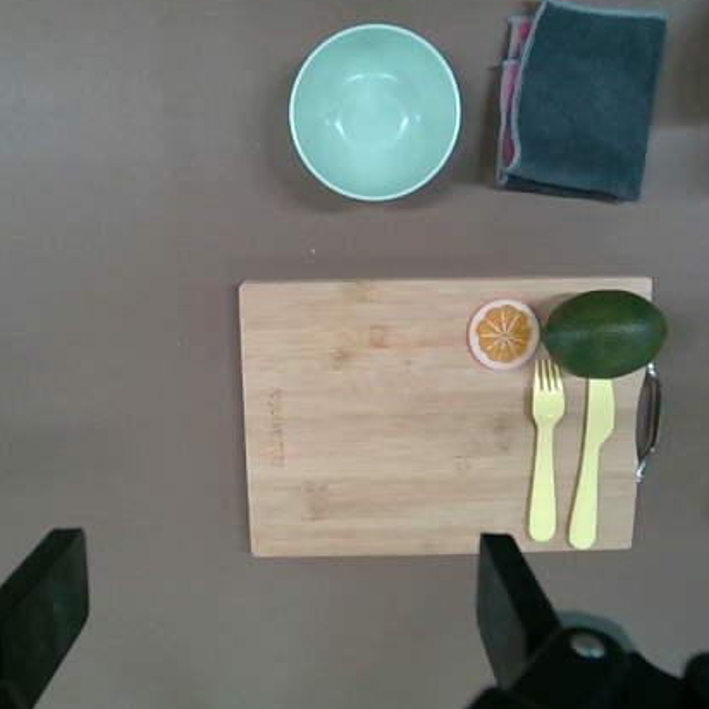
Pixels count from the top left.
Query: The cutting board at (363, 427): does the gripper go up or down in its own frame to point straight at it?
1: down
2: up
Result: 1
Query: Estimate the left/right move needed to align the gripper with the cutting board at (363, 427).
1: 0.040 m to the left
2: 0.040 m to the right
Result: 2
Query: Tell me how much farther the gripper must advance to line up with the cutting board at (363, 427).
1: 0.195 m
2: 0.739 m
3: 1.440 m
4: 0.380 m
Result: 4
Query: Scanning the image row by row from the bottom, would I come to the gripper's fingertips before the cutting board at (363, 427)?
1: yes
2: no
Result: 1
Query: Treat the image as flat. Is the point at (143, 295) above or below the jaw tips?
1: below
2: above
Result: 2
